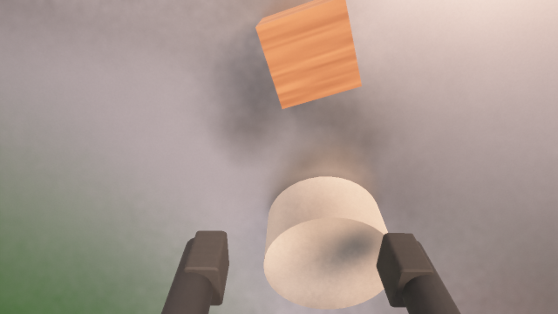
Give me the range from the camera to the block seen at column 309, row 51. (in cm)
8.3 centimetres.
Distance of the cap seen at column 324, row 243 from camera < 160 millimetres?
Yes.
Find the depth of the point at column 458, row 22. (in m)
0.099 metres.
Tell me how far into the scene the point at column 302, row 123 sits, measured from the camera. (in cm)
11.9 centimetres.
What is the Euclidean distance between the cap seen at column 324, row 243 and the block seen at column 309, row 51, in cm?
6.9 centimetres.
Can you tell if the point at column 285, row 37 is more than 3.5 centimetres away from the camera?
Yes.
